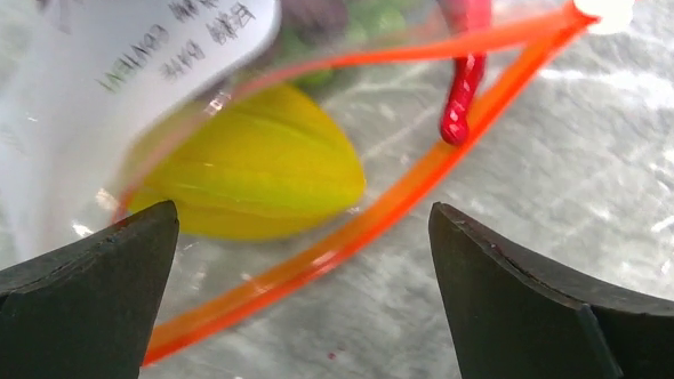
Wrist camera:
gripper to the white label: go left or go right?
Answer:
left
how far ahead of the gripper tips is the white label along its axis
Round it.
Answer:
3 cm
